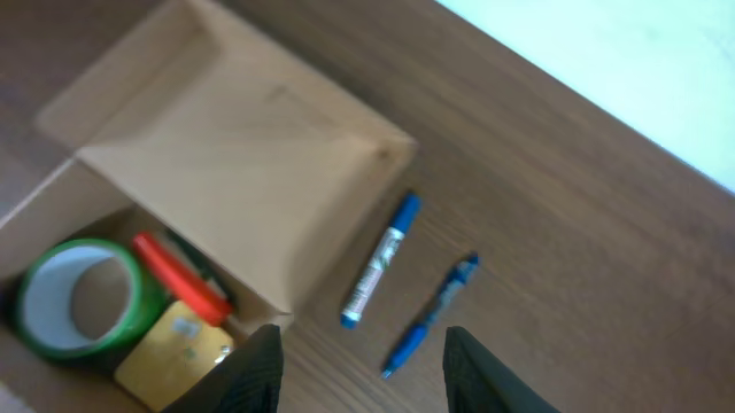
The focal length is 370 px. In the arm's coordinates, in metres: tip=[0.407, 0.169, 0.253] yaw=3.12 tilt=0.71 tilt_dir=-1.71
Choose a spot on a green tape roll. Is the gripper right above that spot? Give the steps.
Green tape roll: at (49, 332)
Going straight down, the gripper lands at: (336, 320)
Gap right in the image ≈ -0.225 m
Gap up in the image ≈ -0.010 m
Image right, in the arm's axes = (cos(yaw), sin(yaw)) = (cos(3.12), sin(3.12)) = (-1.000, 0.022)
Image up, in the arm's axes = (-sin(yaw), cos(yaw)) = (-0.022, -1.000)
Move = gap right × image right + gap up × image up = -0.225 × (-1.000, 0.022) + (-0.010) × (-0.022, -1.000) = (0.225, 0.005) m
Target = tip + move = (0.407, 0.169) + (0.225, 0.005) = (0.632, 0.174) m
Distance to move = √(0.225² + 0.005²) = 0.225 m
Lined up (within 0.02 m)? 0.225 ≥ 0.02, so no
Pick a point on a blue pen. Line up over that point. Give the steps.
Blue pen: at (457, 279)
Going straight down, the gripper lands at: (336, 320)
Gap right in the image ≈ 0.115 m
Gap up in the image ≈ 0.038 m
Image right, in the arm's axes = (cos(yaw), sin(yaw)) = (cos(3.12), sin(3.12)) = (-1.000, 0.022)
Image up, in the arm's axes = (-sin(yaw), cos(yaw)) = (-0.022, -1.000)
Move = gap right × image right + gap up × image up = 0.115 × (-1.000, 0.022) + 0.038 × (-0.022, -1.000) = (-0.116, -0.035) m
Target = tip + move = (0.407, 0.169) + (-0.116, -0.035) = (0.291, 0.134) m
Distance to move = √((-0.116)² + (-0.035)²) = 0.121 m
Lined up already (within 0.02 m)? 0.121 ≥ 0.02, so no
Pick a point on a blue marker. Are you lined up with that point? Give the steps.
Blue marker: at (409, 208)
Going straight down, the gripper lands at: (336, 320)
Gap right in the image ≈ 0.068 m
Gap up in the image ≈ 0.106 m
Image right, in the arm's axes = (cos(yaw), sin(yaw)) = (cos(3.12), sin(3.12)) = (-1.000, 0.022)
Image up, in the arm's axes = (-sin(yaw), cos(yaw)) = (-0.022, -1.000)
Move = gap right × image right + gap up × image up = 0.068 × (-1.000, 0.022) + 0.106 × (-0.022, -1.000) = (-0.070, -0.105) m
Target = tip + move = (0.407, 0.169) + (-0.070, -0.105) = (0.337, 0.064) m
Distance to move = √((-0.070)² + (-0.105)²) = 0.126 m
Lined up (within 0.02 m)? 0.126 ≥ 0.02, so no
